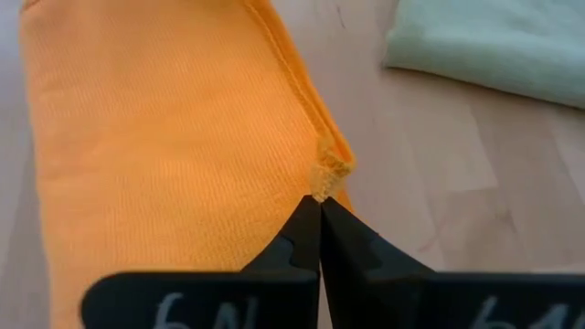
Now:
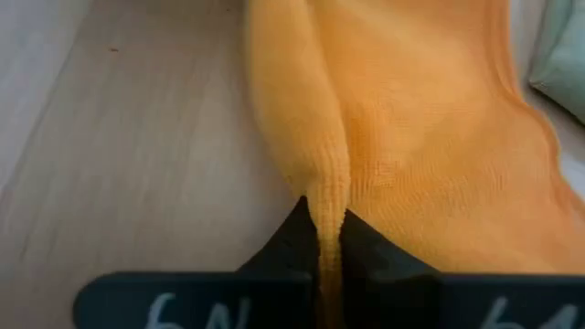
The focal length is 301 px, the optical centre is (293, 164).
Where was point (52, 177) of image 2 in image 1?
[22, 268]
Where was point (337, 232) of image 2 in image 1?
on the gripper
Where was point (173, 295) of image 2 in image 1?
on the gripper
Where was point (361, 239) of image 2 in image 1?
on the gripper
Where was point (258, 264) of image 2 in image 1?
on the gripper
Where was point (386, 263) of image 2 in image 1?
on the gripper
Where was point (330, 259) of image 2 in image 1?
on the gripper
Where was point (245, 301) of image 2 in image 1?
on the gripper
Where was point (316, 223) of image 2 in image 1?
on the gripper
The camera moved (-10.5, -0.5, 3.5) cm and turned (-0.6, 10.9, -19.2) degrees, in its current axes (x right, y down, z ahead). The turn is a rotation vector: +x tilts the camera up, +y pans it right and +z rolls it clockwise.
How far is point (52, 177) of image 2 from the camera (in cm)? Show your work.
Match in image 1: (22, 268)
Lens distortion: small
With the camera's turn undone = (22, 268) rotated by (0.6, -10.9, 19.2) degrees = (-129, 161)
Disparity in x = -129 − 52 = -181 px
Pixels from centre = -129 − 293 = -422 px
Depth = (focal length × move right − pixels from centre × move ahead) ÷ disparity = (301 × (-10.5) − (-422) × 3.5) ÷ (-181) = (-3160.5 − (-1477)) ÷ (-181) = -1683.5 ÷ (-181) = 9.3 cm
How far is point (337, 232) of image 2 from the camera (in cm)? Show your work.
Match in image 1: it moves with the camera, so can't triangulate
Depth by eye ≈ 8.2 cm
